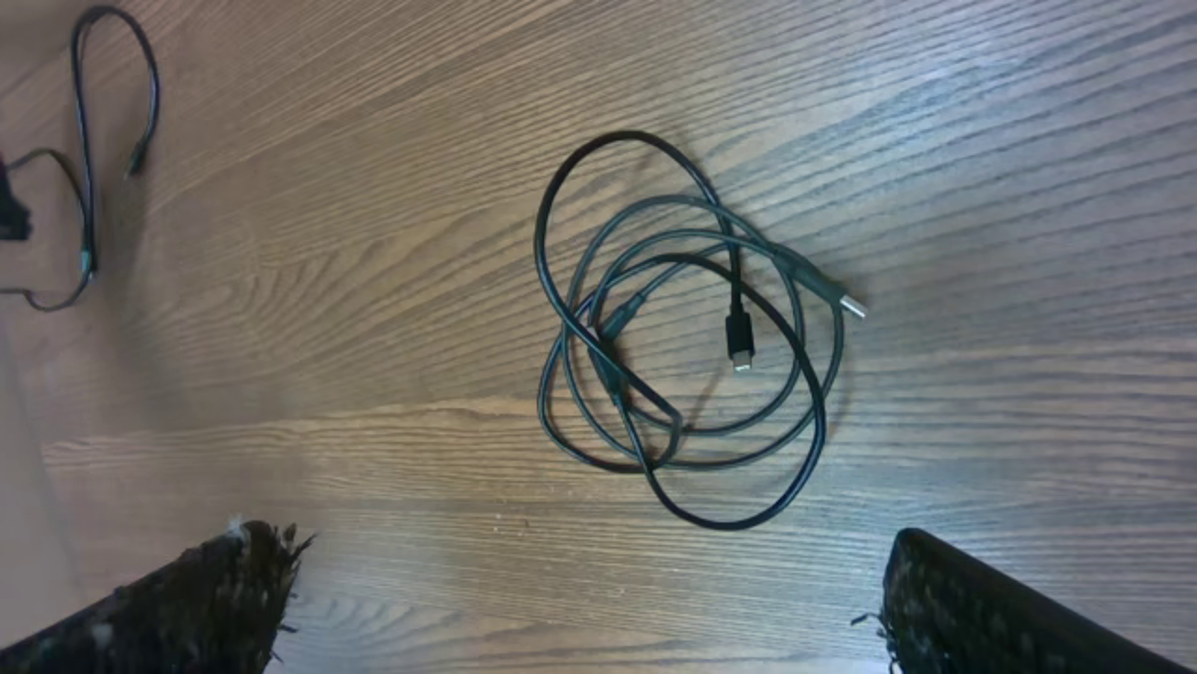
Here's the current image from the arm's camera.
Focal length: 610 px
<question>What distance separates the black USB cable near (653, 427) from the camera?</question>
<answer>approx. 35.4 cm</answer>
